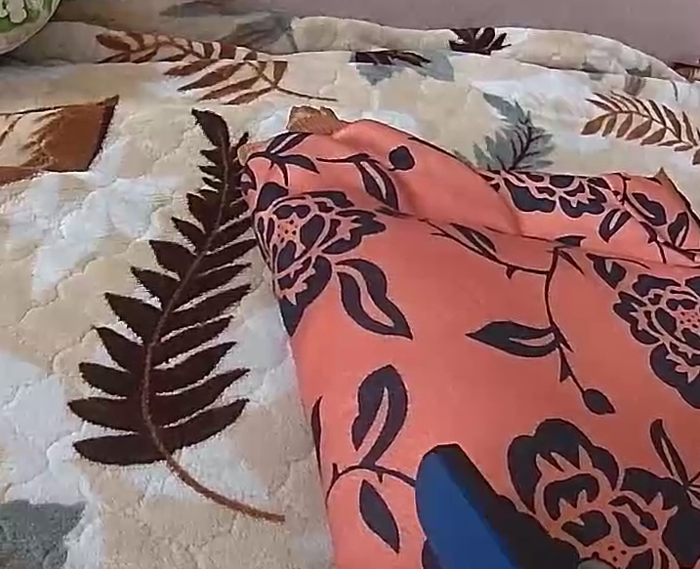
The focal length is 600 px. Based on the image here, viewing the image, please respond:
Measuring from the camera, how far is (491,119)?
410 millimetres

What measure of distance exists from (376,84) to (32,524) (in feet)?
1.176

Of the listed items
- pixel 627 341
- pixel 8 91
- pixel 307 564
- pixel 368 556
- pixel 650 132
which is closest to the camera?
pixel 368 556

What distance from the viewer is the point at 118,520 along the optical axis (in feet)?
0.530

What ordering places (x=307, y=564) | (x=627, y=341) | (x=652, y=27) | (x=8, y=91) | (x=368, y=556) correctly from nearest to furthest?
(x=368, y=556)
(x=307, y=564)
(x=627, y=341)
(x=8, y=91)
(x=652, y=27)

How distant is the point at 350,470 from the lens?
0.493ft

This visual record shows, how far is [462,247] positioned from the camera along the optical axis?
0.664 feet

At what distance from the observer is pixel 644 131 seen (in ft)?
1.508

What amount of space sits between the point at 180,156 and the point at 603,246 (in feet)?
0.711

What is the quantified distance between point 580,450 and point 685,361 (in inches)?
3.09

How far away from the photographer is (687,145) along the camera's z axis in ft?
1.481

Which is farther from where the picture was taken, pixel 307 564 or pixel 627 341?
pixel 627 341

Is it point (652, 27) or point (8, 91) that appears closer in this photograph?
point (8, 91)

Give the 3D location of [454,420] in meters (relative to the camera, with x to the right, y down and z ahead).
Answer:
(0.028, 0.034, 0.150)

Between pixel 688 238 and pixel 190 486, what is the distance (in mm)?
260

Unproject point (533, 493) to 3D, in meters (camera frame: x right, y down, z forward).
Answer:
(0.047, 0.049, 0.136)

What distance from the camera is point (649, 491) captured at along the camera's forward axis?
142mm

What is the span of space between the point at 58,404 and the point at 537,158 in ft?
1.056

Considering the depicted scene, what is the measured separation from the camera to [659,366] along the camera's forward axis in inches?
7.49

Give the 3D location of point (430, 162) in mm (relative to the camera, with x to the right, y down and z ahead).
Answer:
(38, -54, 267)

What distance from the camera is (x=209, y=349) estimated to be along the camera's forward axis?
219 millimetres

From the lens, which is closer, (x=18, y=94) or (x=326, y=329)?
(x=326, y=329)

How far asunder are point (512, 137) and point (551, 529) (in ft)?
0.983
